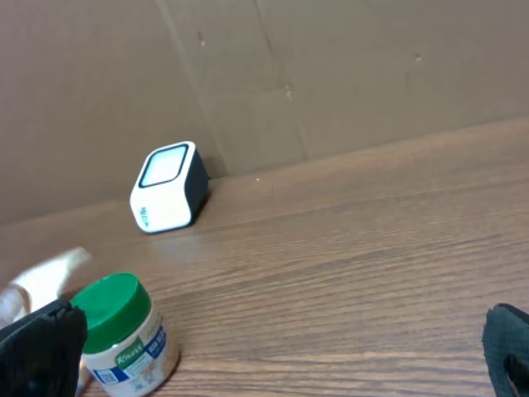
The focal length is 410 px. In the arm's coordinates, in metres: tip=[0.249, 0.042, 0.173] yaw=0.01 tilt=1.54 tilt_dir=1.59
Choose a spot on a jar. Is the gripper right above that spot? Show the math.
Jar: at (130, 352)
Going straight down, the gripper lands: below the image
Gap right in the image ≈ -0.174 m
Gap up in the image ≈ 0.145 m
Image right, in the arm's axes = (cos(yaw), sin(yaw)) = (cos(0.01), sin(0.01)) = (1.000, 0.010)
Image up, in the arm's axes = (-sin(yaw), cos(yaw)) = (-0.010, 1.000)
Move = gap right × image right + gap up × image up = -0.174 × (1.000, 0.010) + 0.145 × (-0.010, 1.000) = (-0.175, 0.143) m
Target = tip + move = (0.249, 0.042) + (-0.175, 0.143) = (0.074, 0.185) m
Distance to move = √((-0.175)² + 0.143²) = 0.226 m
Lined up (within 0.02 m)? 0.226 ≥ 0.02, so no
